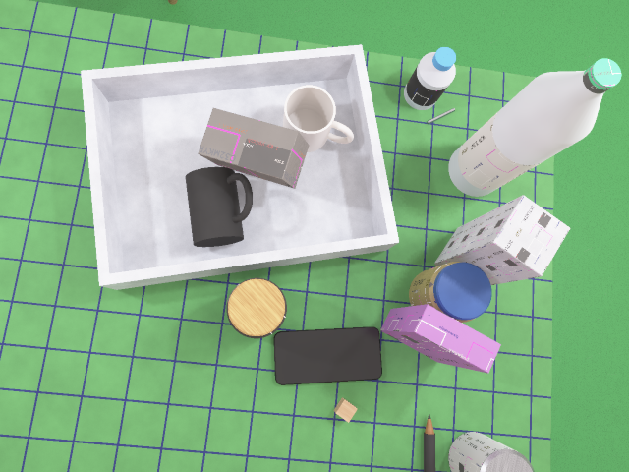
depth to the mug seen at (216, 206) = 661 millimeters
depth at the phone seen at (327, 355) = 703 millimeters
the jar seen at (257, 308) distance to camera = 602 millimeters
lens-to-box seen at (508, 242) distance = 556 millimeters
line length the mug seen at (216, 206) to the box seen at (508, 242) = 372 millimeters
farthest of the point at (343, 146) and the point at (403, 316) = the point at (343, 146)
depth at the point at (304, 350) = 701 millimeters
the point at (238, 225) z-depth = 676 millimeters
